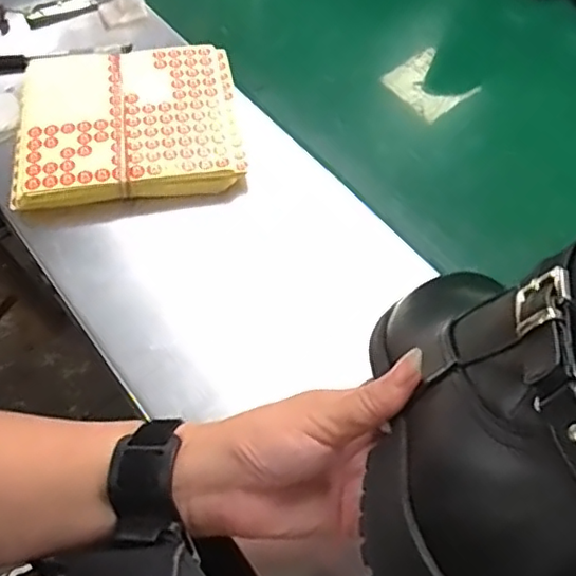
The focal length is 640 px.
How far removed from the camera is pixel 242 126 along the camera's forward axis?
2.859ft

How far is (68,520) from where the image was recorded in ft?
1.07

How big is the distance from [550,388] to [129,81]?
1.517 ft

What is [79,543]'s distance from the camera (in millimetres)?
332

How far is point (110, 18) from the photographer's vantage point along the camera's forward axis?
2.102 feet

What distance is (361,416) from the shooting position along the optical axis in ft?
1.00

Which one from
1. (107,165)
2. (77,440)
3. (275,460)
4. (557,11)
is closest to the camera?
(275,460)

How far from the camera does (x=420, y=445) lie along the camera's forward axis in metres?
0.28

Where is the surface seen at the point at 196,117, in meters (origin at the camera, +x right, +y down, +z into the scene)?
(-0.081, -0.149, 0.549)

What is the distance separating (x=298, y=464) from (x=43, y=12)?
561 mm

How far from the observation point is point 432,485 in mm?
255

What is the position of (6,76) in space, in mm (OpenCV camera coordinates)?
(-276, -208, 600)

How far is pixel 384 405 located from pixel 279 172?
65.0 centimetres

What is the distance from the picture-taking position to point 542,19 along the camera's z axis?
75.0cm

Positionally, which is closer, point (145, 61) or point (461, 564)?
point (461, 564)

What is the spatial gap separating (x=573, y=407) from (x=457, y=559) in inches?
2.62

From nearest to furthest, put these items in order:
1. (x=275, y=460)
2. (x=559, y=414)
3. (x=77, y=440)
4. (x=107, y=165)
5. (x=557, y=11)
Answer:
1. (x=559, y=414)
2. (x=275, y=460)
3. (x=77, y=440)
4. (x=107, y=165)
5. (x=557, y=11)

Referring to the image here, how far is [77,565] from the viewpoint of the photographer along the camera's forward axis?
323 millimetres

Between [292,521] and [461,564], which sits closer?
[461,564]

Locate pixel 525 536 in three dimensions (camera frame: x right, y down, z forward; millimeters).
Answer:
(78, 82, 226)

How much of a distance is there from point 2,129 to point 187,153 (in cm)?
18.0

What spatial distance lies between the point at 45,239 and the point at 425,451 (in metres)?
0.37

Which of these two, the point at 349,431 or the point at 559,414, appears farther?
the point at 349,431
